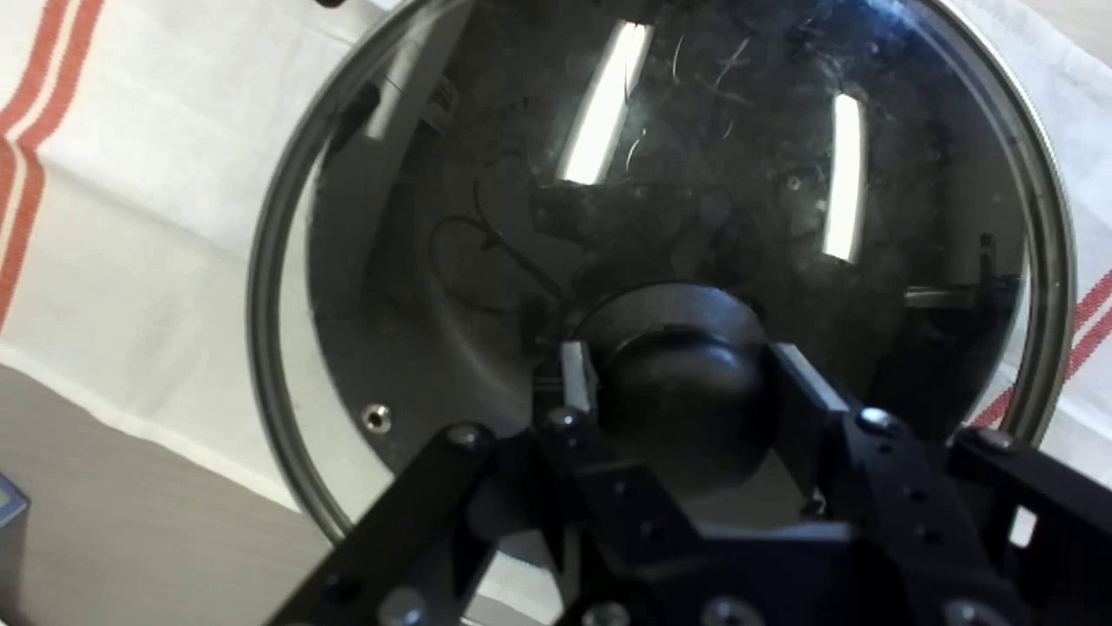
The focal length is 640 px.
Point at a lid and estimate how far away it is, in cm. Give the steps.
Pixel: (573, 150)
Opposite edges: (251, 285), (1054, 173)
Span in the image = sqrt((1054 - 251)**2 + (285 - 173)**2) = 811 px
Actual span ~ 25.7 cm
Distance = focal length * actual span / span in the image = 640 * 25.7 / 811 = 20.3 cm
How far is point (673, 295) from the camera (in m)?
0.176
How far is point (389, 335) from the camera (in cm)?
22.4
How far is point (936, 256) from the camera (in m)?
0.210
